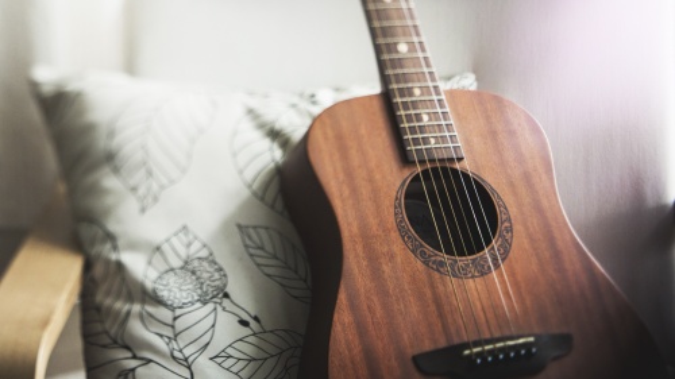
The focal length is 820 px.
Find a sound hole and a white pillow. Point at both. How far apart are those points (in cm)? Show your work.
Sound hole: pixel (451, 212), depth ~ 91.3 cm
White pillow: pixel (184, 223), depth ~ 88.7 cm
Gap in the image plane ~ 29.4 cm
Depth gap = 91.3 - 88.7 = 2.6 cm
Straight-line distance = sqrt(gap in the image plane**2 + depth gap**2) = sqrt(29.4**2 + 2.6**2) = 29.5 cm
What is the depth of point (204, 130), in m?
0.931
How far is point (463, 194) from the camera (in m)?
0.903
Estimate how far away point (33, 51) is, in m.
1.099
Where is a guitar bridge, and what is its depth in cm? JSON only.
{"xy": [496, 356], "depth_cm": 78.6}
